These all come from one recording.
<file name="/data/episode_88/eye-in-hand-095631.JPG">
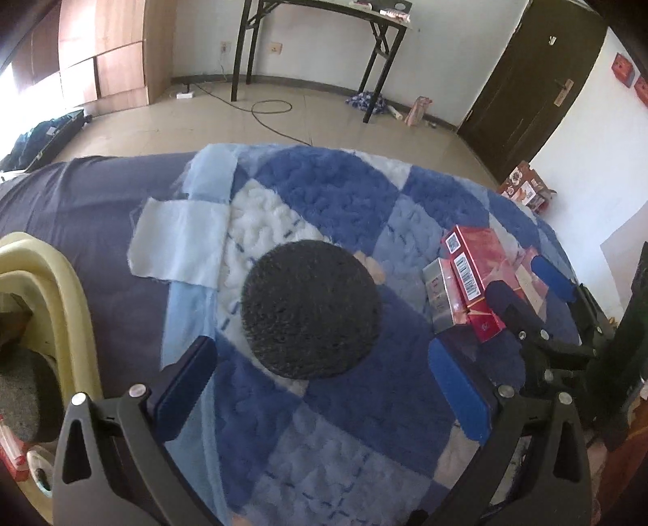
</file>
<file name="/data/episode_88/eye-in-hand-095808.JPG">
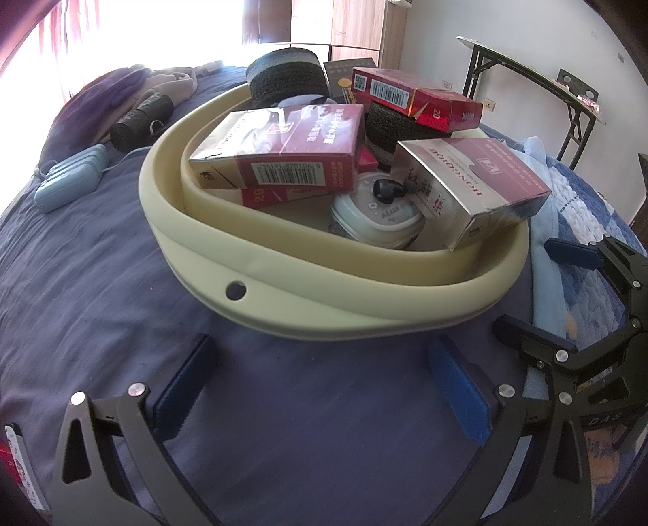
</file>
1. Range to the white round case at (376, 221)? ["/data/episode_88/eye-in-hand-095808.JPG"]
Around 9.3cm.
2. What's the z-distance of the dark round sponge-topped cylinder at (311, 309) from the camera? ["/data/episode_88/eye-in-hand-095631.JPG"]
Around 10.2cm.
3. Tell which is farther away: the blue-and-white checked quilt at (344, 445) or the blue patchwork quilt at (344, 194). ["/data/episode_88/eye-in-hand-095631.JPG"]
The blue patchwork quilt.
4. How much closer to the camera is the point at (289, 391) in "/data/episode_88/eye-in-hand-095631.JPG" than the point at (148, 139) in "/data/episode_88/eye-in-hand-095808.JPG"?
6.7cm.
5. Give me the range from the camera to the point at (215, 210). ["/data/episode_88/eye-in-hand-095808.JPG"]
Around 9.3cm.
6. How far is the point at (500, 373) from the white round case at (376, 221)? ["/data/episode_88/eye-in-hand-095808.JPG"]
Around 11.2cm.
